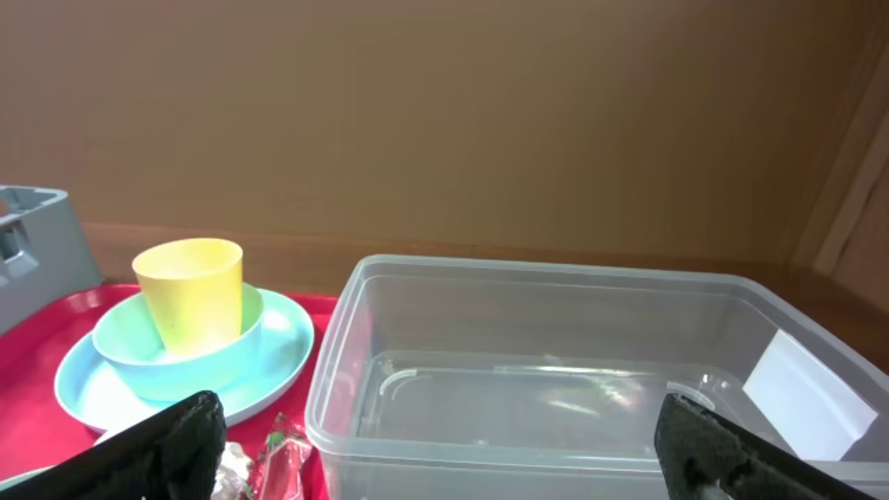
[request] Which vertical rule-of-thirds line is the red tray at (45, 436) nearer to: left or right?
[reply] left
[request] Which half of the photo should I crop off to keep the part of the red tray at (45, 436), right or left?
[reply] right
